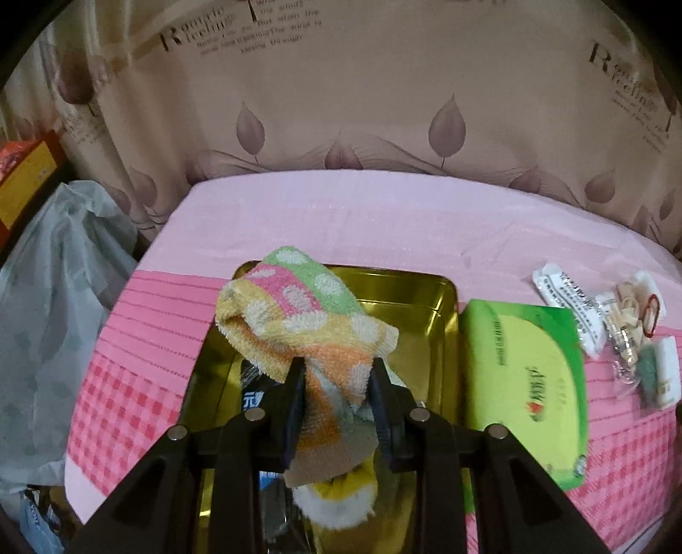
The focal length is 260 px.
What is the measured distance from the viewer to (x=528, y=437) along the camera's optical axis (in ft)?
0.32

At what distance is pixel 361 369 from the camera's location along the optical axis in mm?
105

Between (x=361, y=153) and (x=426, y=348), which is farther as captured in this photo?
(x=361, y=153)

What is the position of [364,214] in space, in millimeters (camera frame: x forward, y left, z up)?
(301, -34, 92)

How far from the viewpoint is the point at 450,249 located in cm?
25.8

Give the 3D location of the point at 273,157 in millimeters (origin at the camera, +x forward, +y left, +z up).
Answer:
(366, 99, 212)

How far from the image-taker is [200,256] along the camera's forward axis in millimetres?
299

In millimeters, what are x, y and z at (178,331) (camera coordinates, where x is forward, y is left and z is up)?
(241, 167, -41)

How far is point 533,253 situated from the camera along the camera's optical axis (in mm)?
242

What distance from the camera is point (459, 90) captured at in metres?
0.22

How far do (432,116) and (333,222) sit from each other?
0.20 m

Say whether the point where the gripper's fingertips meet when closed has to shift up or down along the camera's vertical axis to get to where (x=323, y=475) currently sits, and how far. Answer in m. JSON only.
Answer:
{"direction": "down", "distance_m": 0.049}

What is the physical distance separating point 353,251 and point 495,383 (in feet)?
0.63

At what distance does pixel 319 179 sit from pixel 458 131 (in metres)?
0.21

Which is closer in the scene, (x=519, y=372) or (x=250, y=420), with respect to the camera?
(x=250, y=420)

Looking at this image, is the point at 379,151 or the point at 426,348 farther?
the point at 379,151

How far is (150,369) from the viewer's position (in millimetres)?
219

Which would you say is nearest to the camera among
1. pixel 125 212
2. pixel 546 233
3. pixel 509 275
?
pixel 509 275

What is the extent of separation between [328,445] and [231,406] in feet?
0.41

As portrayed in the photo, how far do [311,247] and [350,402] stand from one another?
0.20 metres

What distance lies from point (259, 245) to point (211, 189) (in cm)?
19.4

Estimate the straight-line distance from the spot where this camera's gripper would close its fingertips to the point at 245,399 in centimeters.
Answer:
10.2

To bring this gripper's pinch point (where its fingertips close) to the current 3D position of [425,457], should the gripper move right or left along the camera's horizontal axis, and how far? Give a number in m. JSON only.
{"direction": "right", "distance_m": 0.024}

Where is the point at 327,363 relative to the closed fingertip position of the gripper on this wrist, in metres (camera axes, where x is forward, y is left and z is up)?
(-0.026, 0.003, 0.006)

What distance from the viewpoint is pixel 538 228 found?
0.26 m

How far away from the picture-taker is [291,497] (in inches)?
5.26

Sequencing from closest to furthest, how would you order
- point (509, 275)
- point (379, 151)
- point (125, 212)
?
point (509, 275)
point (379, 151)
point (125, 212)
